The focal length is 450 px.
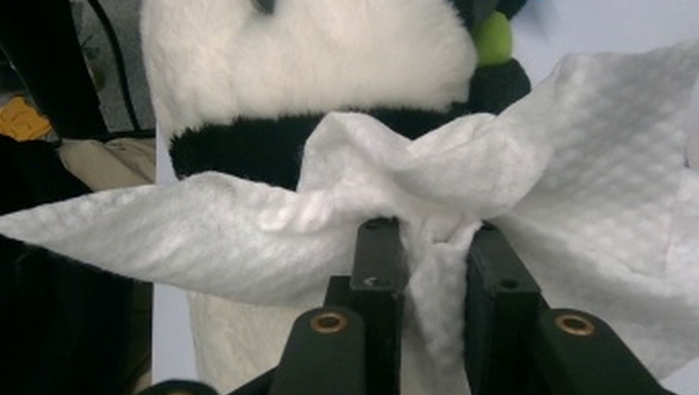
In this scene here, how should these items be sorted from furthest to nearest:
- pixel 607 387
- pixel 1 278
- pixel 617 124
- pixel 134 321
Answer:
pixel 134 321
pixel 1 278
pixel 617 124
pixel 607 387

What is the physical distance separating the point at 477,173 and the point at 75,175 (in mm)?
398

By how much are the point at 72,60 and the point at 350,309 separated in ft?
1.817

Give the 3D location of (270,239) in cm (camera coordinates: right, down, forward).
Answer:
(-1.5, 0.8, 8.8)

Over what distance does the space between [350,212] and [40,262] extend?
30.3cm

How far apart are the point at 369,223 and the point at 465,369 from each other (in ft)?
0.114

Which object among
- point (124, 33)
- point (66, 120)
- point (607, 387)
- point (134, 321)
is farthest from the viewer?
point (124, 33)

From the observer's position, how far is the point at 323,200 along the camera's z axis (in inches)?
3.57

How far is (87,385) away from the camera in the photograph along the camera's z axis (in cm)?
30.3

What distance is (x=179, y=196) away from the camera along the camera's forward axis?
8.1cm

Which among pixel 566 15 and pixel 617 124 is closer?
pixel 617 124

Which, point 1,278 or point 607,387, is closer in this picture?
point 607,387

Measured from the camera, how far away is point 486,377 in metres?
0.071

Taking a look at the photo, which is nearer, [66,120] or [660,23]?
[660,23]

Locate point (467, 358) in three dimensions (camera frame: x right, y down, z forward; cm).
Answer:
(2.2, 3.0, 8.1)

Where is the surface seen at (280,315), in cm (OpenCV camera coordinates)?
(-1.7, 2.9, 10.9)

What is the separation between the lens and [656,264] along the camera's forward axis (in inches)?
3.17

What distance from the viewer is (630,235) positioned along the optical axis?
8.2 cm

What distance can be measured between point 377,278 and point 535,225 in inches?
1.45

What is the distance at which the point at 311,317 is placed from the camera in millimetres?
68

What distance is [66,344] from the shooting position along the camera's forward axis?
29.7 centimetres

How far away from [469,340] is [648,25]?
385 millimetres

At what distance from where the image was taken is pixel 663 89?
0.071 m
